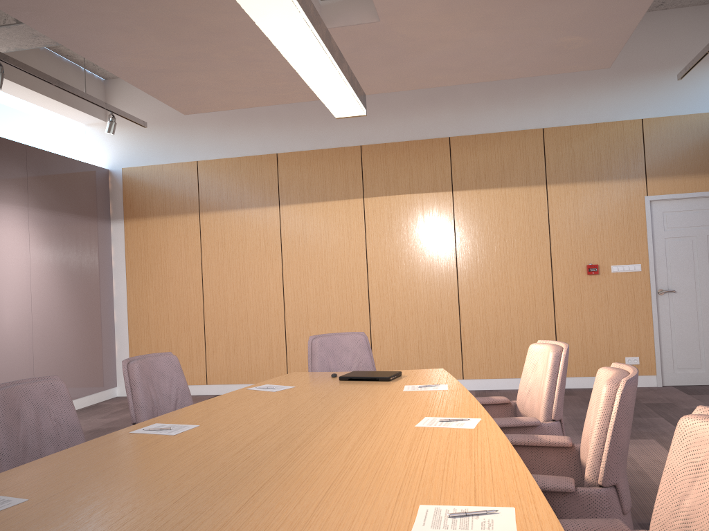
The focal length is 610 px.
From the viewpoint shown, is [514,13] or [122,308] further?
[122,308]

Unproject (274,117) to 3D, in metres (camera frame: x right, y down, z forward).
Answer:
(-1.02, -1.89, 7.82)

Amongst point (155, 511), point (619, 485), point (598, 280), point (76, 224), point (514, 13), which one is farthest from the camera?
point (76, 224)

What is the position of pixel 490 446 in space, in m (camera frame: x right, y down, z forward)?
(0.45, 0.61, 2.05)

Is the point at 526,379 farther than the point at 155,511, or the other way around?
the point at 526,379

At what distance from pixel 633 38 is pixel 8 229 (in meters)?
7.19

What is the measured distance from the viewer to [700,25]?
690 centimetres

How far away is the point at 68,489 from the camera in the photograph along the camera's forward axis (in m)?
1.83

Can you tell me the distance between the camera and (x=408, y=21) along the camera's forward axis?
4185 millimetres

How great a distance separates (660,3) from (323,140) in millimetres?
4103

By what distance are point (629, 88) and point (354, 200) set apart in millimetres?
3422

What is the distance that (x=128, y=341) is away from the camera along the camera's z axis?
8.14 m

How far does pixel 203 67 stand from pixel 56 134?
3.86 meters

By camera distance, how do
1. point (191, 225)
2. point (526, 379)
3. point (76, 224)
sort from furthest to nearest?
point (191, 225)
point (76, 224)
point (526, 379)

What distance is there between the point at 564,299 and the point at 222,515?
6.20 meters

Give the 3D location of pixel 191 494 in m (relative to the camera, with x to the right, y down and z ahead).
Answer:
(-0.46, 0.64, 1.73)

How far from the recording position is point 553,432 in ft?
9.80

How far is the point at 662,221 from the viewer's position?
22.8 ft

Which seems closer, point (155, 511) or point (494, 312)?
point (155, 511)

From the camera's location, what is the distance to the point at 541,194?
717 centimetres

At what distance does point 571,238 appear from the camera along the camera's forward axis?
23.3 feet

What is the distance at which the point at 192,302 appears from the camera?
7972 mm

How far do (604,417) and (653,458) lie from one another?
266 centimetres
